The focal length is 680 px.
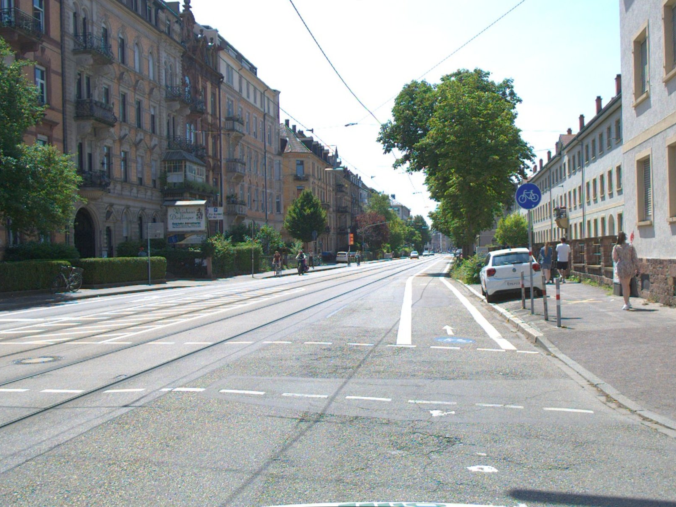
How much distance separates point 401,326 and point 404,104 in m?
33.1

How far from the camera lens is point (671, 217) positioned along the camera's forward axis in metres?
15.0

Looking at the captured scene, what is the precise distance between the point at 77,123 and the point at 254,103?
3644 cm

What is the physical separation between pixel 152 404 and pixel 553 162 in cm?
7195

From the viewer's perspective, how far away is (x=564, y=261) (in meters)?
26.6

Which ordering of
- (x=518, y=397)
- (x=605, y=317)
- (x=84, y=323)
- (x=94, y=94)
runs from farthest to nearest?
(x=94, y=94), (x=84, y=323), (x=605, y=317), (x=518, y=397)

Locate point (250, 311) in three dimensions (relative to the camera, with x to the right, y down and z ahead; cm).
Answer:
(-235, 148, 1844)

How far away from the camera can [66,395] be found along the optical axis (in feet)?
26.1

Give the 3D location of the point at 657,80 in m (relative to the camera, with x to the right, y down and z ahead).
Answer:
(7.54, -3.90, 15.90)

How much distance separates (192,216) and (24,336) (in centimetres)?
2963

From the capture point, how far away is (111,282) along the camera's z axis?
32.0m

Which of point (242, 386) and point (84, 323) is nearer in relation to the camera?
point (242, 386)

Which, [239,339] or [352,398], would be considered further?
[239,339]

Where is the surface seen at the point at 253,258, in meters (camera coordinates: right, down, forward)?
(-5.54, 0.29, 44.78)

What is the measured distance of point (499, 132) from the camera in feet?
121

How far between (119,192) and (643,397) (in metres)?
40.9

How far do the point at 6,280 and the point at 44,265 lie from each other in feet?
7.25

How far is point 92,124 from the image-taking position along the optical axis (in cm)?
3925

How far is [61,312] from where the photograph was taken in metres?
20.2

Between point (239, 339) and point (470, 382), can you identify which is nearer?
point (470, 382)

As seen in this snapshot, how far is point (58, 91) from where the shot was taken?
3776cm

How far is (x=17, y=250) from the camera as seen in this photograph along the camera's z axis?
33248 millimetres

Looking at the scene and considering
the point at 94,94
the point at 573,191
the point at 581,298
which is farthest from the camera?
the point at 573,191
